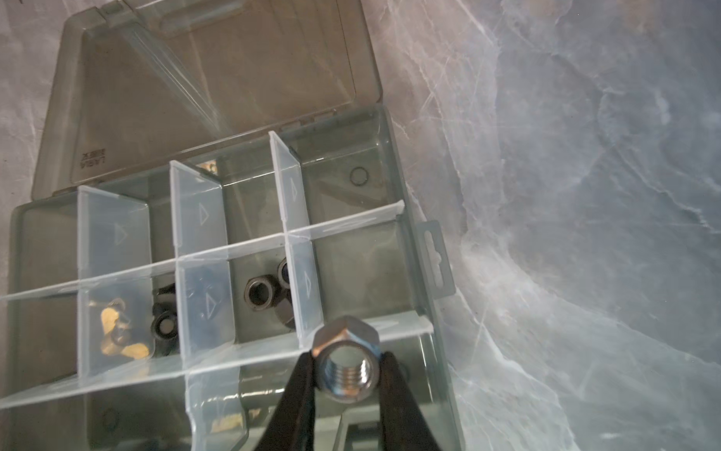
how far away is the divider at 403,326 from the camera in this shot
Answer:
0.154 meters
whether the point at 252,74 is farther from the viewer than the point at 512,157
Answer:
Yes
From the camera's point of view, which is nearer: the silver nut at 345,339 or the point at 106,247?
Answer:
The silver nut at 345,339
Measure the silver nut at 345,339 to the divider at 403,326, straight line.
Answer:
0.075 meters
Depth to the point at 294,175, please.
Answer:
0.191 meters
